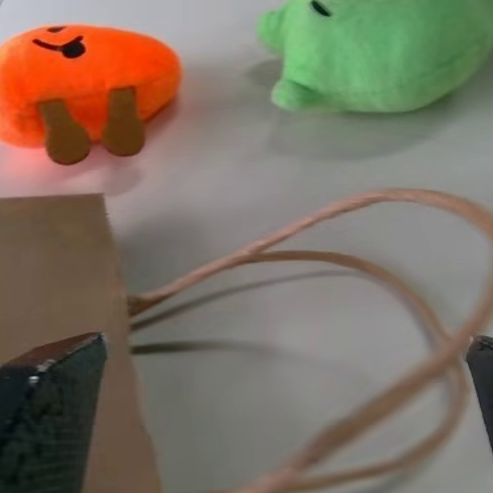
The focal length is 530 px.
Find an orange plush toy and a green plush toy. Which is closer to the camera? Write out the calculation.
Orange plush toy: pixel (60, 87), depth ≈ 22.4 cm
Green plush toy: pixel (382, 56), depth ≈ 19.7 cm
Depths: 19.7 < 22.4
Closer to the camera: green plush toy
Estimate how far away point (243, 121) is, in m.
0.238
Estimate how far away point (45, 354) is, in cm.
8.3
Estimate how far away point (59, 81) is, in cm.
22.4
